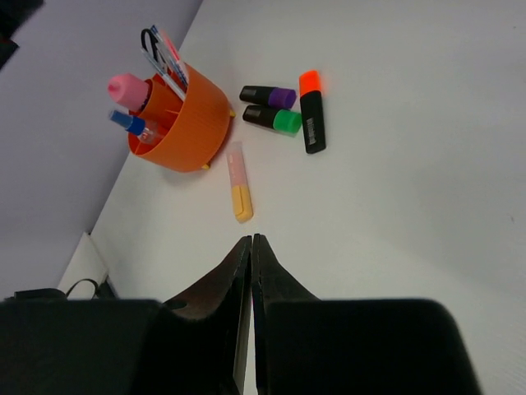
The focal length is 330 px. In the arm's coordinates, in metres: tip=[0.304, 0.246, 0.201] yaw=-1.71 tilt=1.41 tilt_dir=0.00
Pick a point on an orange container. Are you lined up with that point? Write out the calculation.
Orange container: at (194, 139)
Going straight down, the gripper lands at: (393, 296)
Gap right in the picture: about -0.199 m
Gap up in the picture: about 0.221 m
Picture right, in the arm's axes = (cos(yaw), sin(yaw)) = (cos(-1.71), sin(-1.71)) = (-0.139, -0.990)
Picture up, in the arm's axes = (-sin(yaw), cos(yaw)) = (0.990, -0.139)
Move = gap right * picture right + gap up * picture up = -0.199 * (-0.139, -0.990) + 0.221 * (0.990, -0.139) = (0.246, 0.166) m
New position = tip + move = (0.304, 0.246) + (0.246, 0.166) = (0.550, 0.412) m
Length of the move = sqrt(0.246^2 + 0.166^2) = 0.297 m
Lined up (within 0.02 m)? 0.297 >= 0.02, so no
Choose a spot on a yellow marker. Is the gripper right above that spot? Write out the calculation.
Yellow marker: at (242, 202)
Going straight down, the gripper lands at: (393, 296)
Gap right in the picture: about -0.155 m
Gap up in the picture: about 0.132 m
Picture right, in the arm's axes = (cos(yaw), sin(yaw)) = (cos(-1.71), sin(-1.71)) = (-0.139, -0.990)
Picture up, in the arm's axes = (-sin(yaw), cos(yaw)) = (0.990, -0.139)
Move = gap right * picture right + gap up * picture up = -0.155 * (-0.139, -0.990) + 0.132 * (0.990, -0.139) = (0.152, 0.135) m
New position = tip + move = (0.304, 0.246) + (0.152, 0.135) = (0.456, 0.381) m
Length of the move = sqrt(0.152^2 + 0.135^2) = 0.203 m
Lined up (within 0.02 m)? 0.203 >= 0.02, so no
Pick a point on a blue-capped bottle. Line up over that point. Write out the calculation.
Blue-capped bottle: at (149, 132)
Going straight down, the gripper lands at: (393, 296)
Gap right in the picture: about -0.227 m
Gap up in the picture: about 0.218 m
Picture right, in the arm's axes = (cos(yaw), sin(yaw)) = (cos(-1.71), sin(-1.71)) = (-0.139, -0.990)
Picture up, in the arm's axes = (-sin(yaw), cos(yaw)) = (0.990, -0.139)
Move = gap right * picture right + gap up * picture up = -0.227 * (-0.139, -0.990) + 0.218 * (0.990, -0.139) = (0.247, 0.194) m
New position = tip + move = (0.304, 0.246) + (0.247, 0.194) = (0.551, 0.440) m
Length of the move = sqrt(0.247^2 + 0.194^2) = 0.314 m
Lined up to begin with (within 0.02 m)? 0.314 >= 0.02, so no
